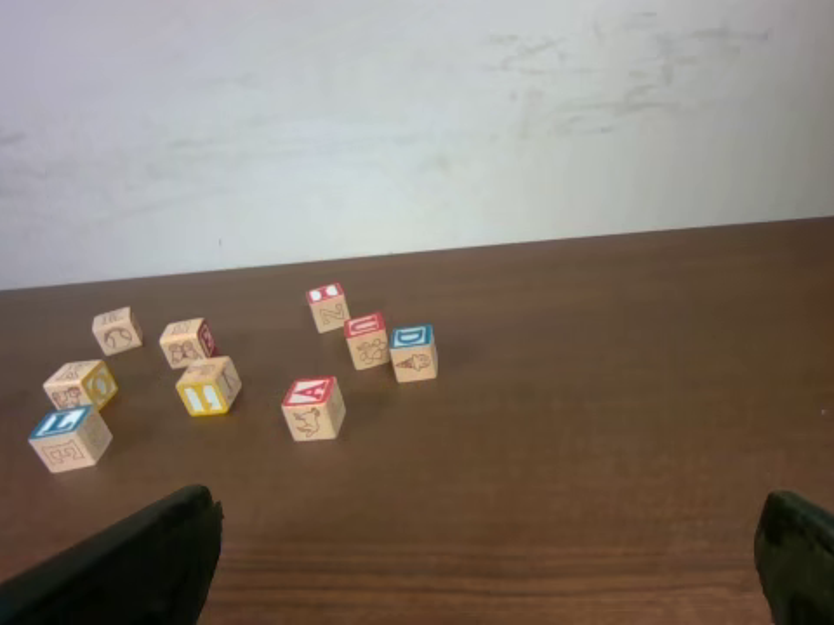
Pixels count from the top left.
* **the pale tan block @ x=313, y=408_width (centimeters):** 4
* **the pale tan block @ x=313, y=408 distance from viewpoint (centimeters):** 37
